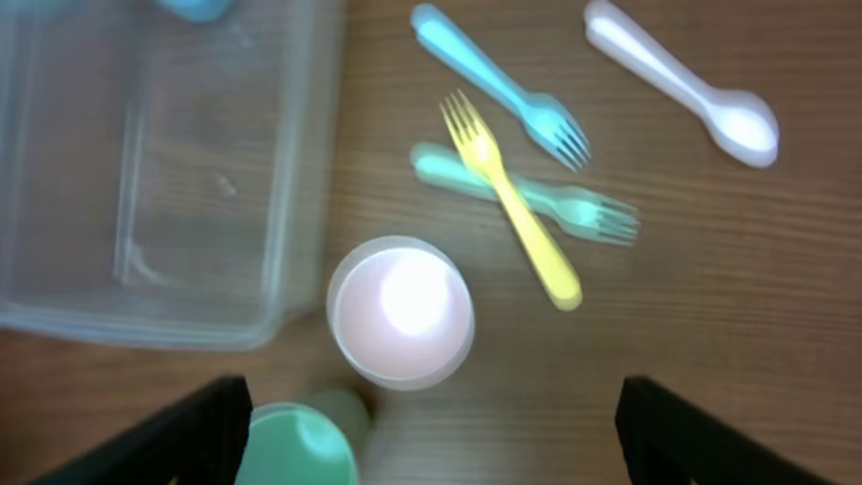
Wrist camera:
Which direction, left or right in the image, do you nudge the white spoon at (737, 116) to move it farther from the teal utensil at (597, 217)?
A: right
B: left
-> A: right
To pan the camera from the teal utensil at (597, 217) toward the white spoon at (737, 116), which way should it turn, right or left?
A: right
B: left
-> A: right
Were the photo printed and hung upside down on a wall, which of the white spoon at (737, 116) or the teal utensil at (597, 217) would be seen nearer the floor?
A: the white spoon
B: the teal utensil
-> A: the white spoon
